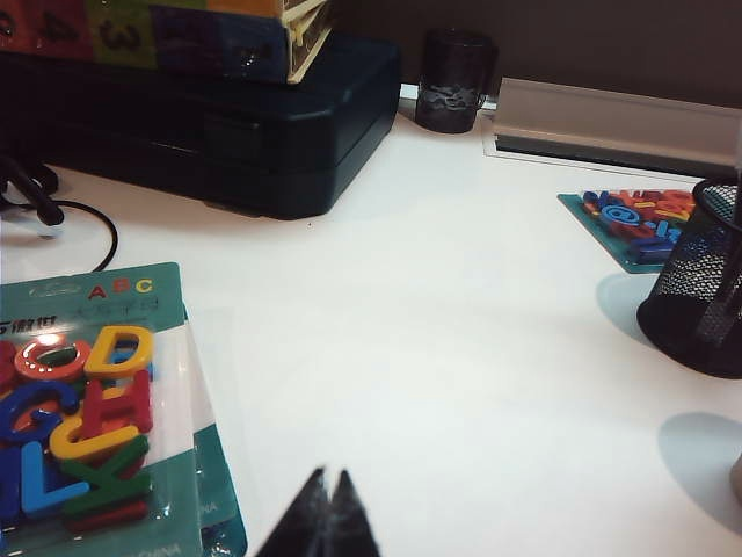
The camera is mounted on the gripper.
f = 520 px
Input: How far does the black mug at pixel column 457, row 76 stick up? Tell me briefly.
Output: It stands 3.8 in high.
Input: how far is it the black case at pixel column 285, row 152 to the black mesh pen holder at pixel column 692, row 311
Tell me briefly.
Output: Estimated: 11.8 in.
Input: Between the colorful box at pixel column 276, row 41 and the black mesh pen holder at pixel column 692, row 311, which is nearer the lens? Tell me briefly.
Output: Should be the black mesh pen holder.
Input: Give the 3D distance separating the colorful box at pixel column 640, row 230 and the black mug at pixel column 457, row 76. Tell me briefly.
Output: 10.7 in
